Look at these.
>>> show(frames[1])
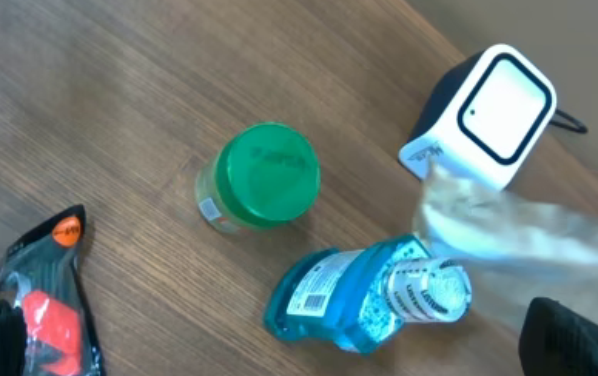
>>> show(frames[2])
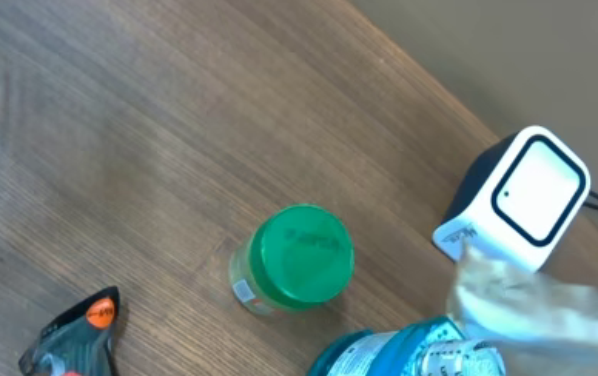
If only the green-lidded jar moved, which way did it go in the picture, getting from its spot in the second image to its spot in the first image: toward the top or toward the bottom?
toward the top

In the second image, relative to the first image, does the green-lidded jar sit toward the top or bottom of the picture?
bottom

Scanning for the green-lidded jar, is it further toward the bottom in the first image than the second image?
no

